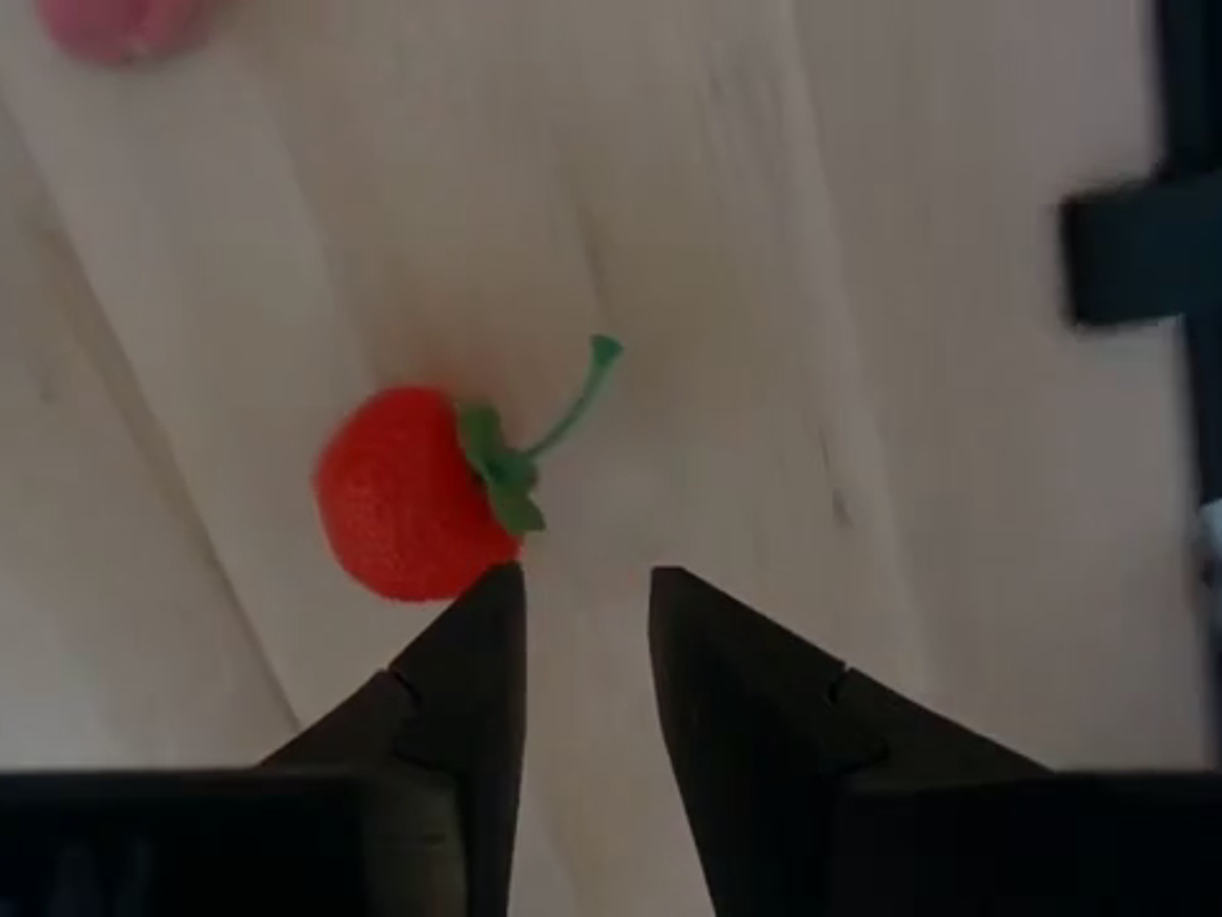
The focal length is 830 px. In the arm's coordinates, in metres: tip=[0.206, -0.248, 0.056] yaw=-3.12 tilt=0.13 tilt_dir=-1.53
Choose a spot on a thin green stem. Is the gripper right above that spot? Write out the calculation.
Thin green stem: pixel (584, 403)
Going straight down, the gripper lands at: (562, 484)
Gap right in the image ≈ 0.004 m
Gap up in the image ≈ 0.018 m
Image right, in the arm's axes = (cos(yaw), sin(yaw)) = (cos(-3.12), sin(-3.12)) = (-1.000, -0.022)
Image up, in the arm's axes = (-sin(yaw), cos(yaw)) = (0.022, -1.000)
Move = gap right × image right + gap up × image up = 0.004 × (-1.000, -0.022) + 0.018 × (0.022, -1.000) = (-0.004, -0.018) m
Target = tip + move = (0.206, -0.248) + (-0.004, -0.018) = (0.202, -0.266) m
Distance to move = √((-0.004)² + (-0.018)²) = 0.018 m
Lined up (within 0.02 m)? 0.018 < 0.02, so yes
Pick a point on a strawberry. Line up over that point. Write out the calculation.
Strawberry: pixel (418, 492)
Going straight down, the gripper lands at: (562, 484)
Gap right in the image ≈ -0.027 m
Gap up in the image ≈ 0.006 m
Image right, in the arm's axes = (cos(yaw), sin(yaw)) = (cos(-3.12), sin(-3.12)) = (-1.000, -0.022)
Image up, in the arm's axes = (-sin(yaw), cos(yaw)) = (0.022, -1.000)
Move = gap right × image right + gap up × image up = -0.027 × (-1.000, -0.022) + 0.006 × (0.022, -1.000) = (0.027, -0.005) m
Target = tip + move = (0.206, -0.248) + (0.027, -0.005) = (0.233, -0.253) m
Distance to move = √(0.027² + (-0.005)²) = 0.027 m
Lined up to begin with (within 0.02 m)? 0.027 ≥ 0.02, so no
